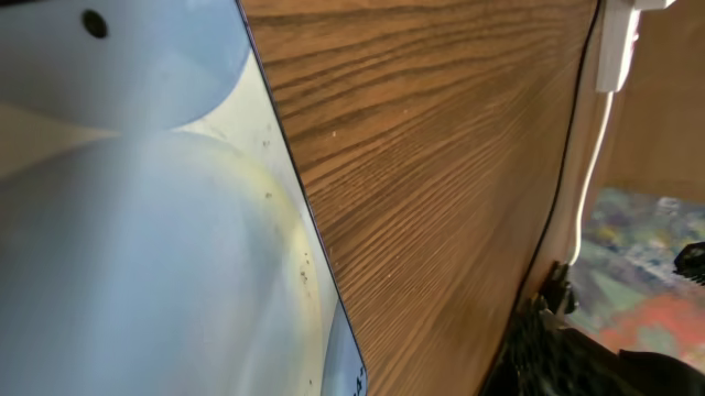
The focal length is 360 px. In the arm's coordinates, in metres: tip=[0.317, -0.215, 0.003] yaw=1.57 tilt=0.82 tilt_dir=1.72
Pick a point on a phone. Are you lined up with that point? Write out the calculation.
Phone: pixel (170, 296)
Going straight down, the gripper lands at: (302, 294)
Offset right in the picture ≈ -0.037 m
Offset up in the picture ≈ 0.020 m
Picture right, in the arm's axes = (cos(yaw), sin(yaw)) = (cos(1.57), sin(1.57)) = (0.001, 1.000)
Picture up, in the arm's axes = (-sin(yaw), cos(yaw)) = (-1.000, 0.001)
Move = offset right × picture right + offset up × picture up = -0.037 × (0.001, 1.000) + 0.020 × (-1.000, 0.001) = (-0.020, -0.037) m
Target = tip + move = (0.317, -0.215) + (-0.020, -0.037) = (0.297, -0.252) m
Distance to move = √((-0.020)² + (-0.037)²) = 0.042 m
Lined up (within 0.02 m)? 0.042 ≥ 0.02, so no
